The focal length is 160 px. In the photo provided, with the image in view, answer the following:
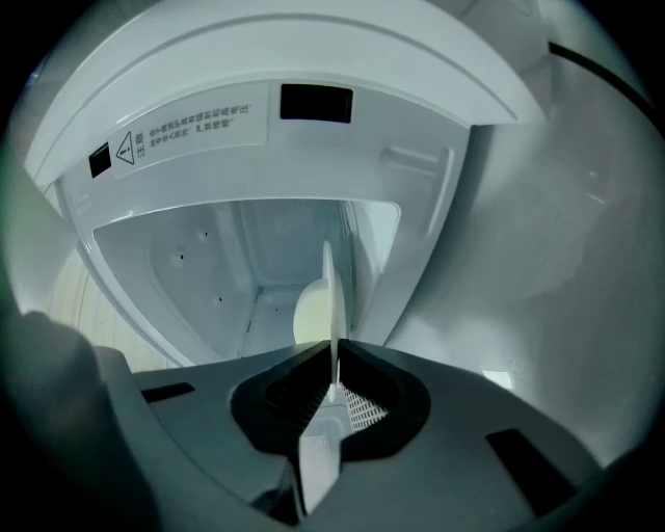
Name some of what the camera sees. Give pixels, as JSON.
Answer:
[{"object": "dish", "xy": [317, 313]}, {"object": "pale tub", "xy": [207, 260]}]

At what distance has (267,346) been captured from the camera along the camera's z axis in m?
0.265

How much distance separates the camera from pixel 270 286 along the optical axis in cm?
37.7

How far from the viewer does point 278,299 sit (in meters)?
0.362

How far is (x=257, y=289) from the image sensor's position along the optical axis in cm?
36.4

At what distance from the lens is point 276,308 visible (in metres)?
0.344

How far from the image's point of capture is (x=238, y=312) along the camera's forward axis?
29.3 cm

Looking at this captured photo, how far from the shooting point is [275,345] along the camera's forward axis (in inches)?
10.62
